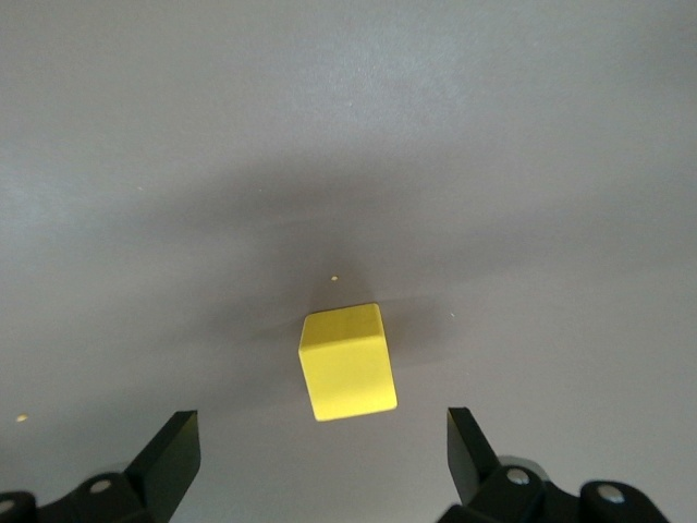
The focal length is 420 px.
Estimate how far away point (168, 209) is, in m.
0.258
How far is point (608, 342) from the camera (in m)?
0.286
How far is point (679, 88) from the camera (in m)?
0.239
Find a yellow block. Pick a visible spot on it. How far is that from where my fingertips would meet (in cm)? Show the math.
Where the fingertips would meet: pixel (323, 416), depth ≈ 16.4 cm
Yellow block: pixel (346, 377), depth ≈ 23.6 cm
Forward = object depth - fingertip depth = 23.6 - 16.4 = 7.2 cm
Right of the fingertips ≈ 0.8 cm
Down from the fingertips ≈ 0.4 cm
Distance = sqrt(forward^2 + right^2 + down^2) = sqrt(7.2^2 + 0.8^2 + 0.4^2) = 7.3 cm
